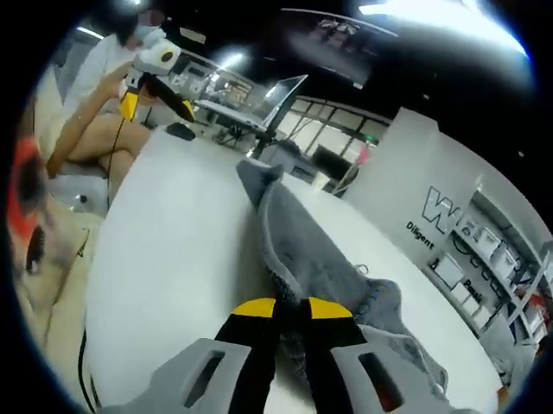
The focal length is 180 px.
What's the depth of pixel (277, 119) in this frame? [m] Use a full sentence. The camera is separated from pixel (277, 119) by 0.706 m.
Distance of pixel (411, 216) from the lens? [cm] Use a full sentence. Pixel (411, 216) sits 217.5 cm from the camera.
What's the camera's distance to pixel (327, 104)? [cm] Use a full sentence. Seen from the camera, pixel (327, 104) lies at a depth of 408.7 cm.
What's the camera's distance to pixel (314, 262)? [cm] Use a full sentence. In this image, the depth of pixel (314, 262) is roughly 25.8 cm.
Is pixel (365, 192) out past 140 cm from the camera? yes
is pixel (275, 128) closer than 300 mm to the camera no
